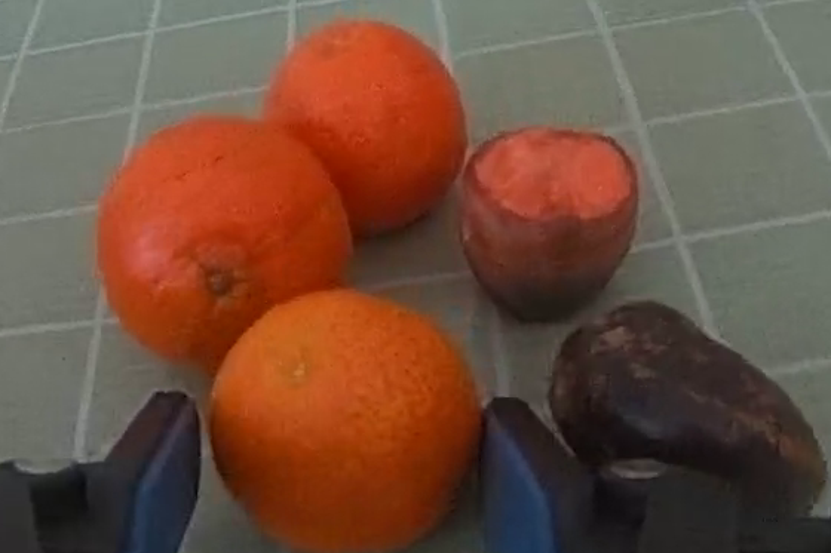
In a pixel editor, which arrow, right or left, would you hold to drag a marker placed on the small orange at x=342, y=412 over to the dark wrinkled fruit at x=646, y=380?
Right

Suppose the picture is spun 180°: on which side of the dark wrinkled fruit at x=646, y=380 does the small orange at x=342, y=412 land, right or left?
Right

